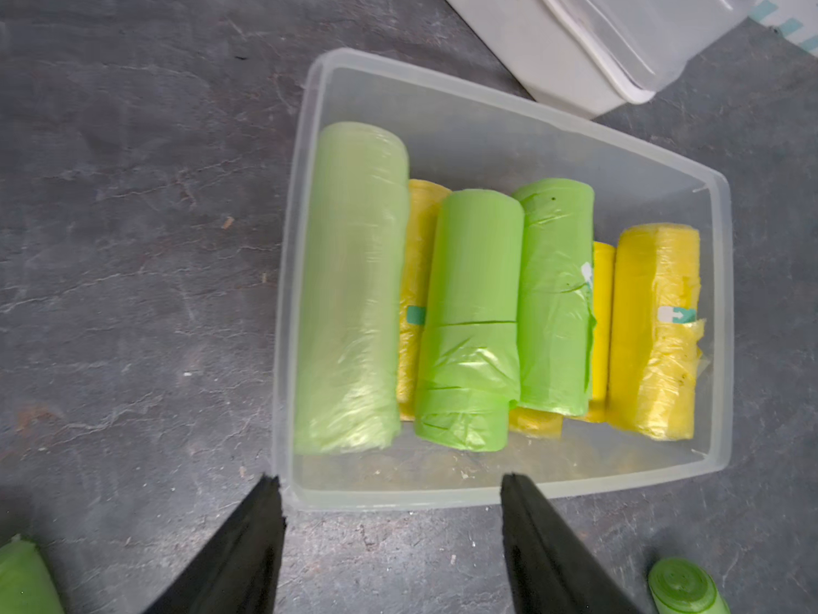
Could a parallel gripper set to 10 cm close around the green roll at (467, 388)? yes
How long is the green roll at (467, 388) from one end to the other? approximately 12.5 cm
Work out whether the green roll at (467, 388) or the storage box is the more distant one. the storage box
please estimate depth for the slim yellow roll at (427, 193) approximately 22.8 cm
